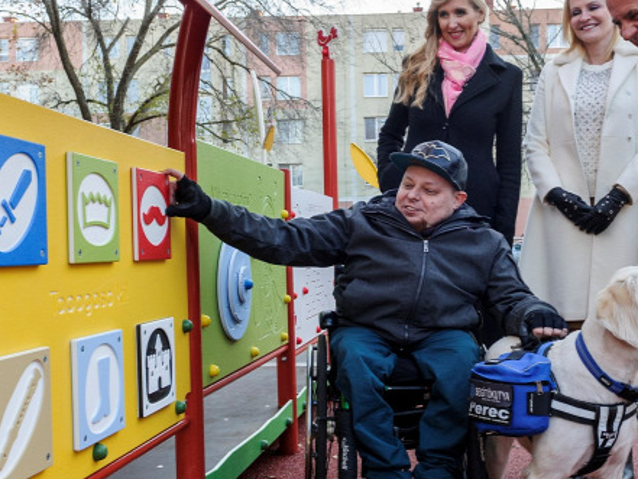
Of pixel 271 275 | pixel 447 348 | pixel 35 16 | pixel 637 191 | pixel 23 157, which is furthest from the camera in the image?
pixel 35 16

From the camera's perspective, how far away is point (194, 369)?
3.12 meters

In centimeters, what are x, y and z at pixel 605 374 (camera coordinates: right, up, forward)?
(96, -45, 272)

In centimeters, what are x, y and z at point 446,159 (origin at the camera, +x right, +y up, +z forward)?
(51, 32, 331)

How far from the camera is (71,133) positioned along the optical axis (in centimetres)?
233

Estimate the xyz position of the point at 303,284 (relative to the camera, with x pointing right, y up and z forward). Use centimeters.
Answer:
(-10, -28, 519)

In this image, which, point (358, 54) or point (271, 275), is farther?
point (358, 54)

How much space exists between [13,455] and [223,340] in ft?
5.40

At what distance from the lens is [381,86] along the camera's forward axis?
4605 cm

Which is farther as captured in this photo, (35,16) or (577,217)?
(35,16)

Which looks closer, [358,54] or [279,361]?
[279,361]

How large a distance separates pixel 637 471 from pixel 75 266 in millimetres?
3356

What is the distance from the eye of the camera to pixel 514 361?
282cm

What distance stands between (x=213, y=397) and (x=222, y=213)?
2.45 m

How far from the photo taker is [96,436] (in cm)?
239

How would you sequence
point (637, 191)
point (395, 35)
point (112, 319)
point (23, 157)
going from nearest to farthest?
point (23, 157), point (112, 319), point (637, 191), point (395, 35)

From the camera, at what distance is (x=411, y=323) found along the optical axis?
3.23 m

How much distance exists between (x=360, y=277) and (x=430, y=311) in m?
0.32

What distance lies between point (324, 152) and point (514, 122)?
5.59 feet

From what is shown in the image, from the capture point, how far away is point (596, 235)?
388 cm

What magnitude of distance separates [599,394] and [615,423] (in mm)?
105

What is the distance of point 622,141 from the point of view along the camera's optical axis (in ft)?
12.7

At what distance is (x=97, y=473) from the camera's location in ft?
7.96
